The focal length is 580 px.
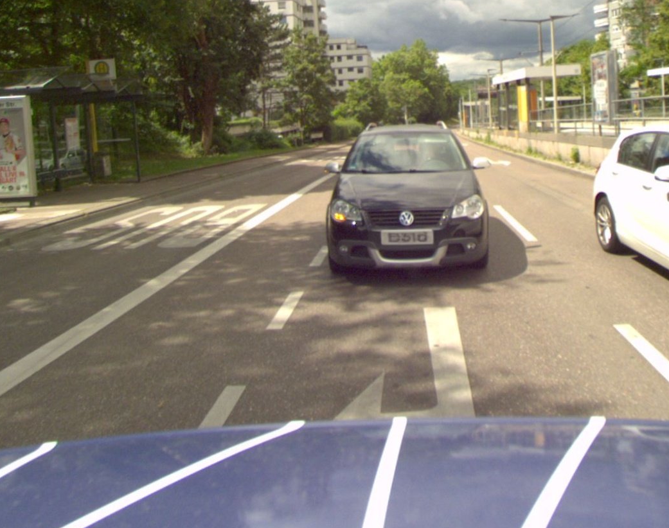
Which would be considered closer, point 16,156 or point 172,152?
point 16,156

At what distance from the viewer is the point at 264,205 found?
1266 cm

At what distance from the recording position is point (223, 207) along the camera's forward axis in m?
12.6

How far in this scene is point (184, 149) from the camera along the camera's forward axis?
99.5ft

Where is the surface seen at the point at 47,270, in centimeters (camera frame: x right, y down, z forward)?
(-345, -1, 784)

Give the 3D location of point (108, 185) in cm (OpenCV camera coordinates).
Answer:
(-619, -231, 1709)

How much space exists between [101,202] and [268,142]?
29.0 m

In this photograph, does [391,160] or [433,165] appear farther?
[391,160]

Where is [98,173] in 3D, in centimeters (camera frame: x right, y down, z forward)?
(-647, -264, 1704)

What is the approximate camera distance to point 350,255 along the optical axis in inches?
213

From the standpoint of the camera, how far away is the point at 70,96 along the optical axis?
43.1 feet

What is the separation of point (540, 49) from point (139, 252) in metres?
43.3

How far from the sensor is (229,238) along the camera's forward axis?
919 centimetres

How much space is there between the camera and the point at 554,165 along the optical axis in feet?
57.0

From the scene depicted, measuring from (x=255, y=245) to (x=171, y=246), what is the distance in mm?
1175

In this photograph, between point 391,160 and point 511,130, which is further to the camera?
point 511,130

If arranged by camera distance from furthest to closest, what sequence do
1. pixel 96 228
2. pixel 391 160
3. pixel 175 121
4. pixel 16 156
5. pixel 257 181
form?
pixel 175 121 → pixel 257 181 → pixel 16 156 → pixel 96 228 → pixel 391 160

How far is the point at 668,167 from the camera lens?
5.16 metres

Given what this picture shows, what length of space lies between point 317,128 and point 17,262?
43.3 metres

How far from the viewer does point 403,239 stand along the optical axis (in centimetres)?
536

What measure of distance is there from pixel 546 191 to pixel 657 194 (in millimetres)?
8318

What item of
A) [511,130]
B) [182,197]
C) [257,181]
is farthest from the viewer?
[511,130]

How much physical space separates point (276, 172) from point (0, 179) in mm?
10316
